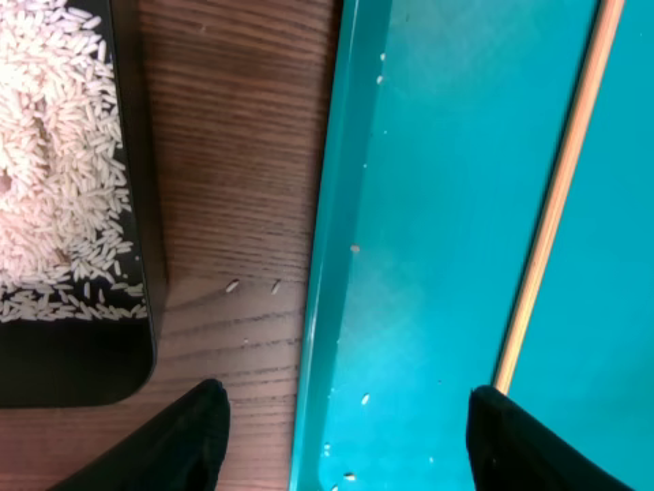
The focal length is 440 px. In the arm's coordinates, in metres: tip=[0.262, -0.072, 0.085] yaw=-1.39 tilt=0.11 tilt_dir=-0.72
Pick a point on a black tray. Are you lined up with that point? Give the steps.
Black tray: pixel (19, 363)
Where the gripper would land: (327, 246)
Error right in the picture ≈ -0.119 m
Error up in the picture ≈ -0.039 m
Picture right, in the arm's axes = (cos(yaw), sin(yaw)) = (cos(-1.39), sin(-1.39)) = (0.180, -0.984)
Picture up, in the arm's axes = (-sin(yaw), cos(yaw)) = (0.984, 0.180)
Move = error right × picture right + error up × picture up = -0.119 × (0.180, -0.984) + (-0.039) × (0.984, 0.180) = (-0.060, 0.110) m
Goal = tip + move = (0.262, -0.072) + (-0.060, 0.110) = (0.202, 0.038) m
Distance to move = √((-0.060)² + 0.110²) = 0.125 m
Lined up (within 0.02 m)? 0.125 ≥ 0.02, so no
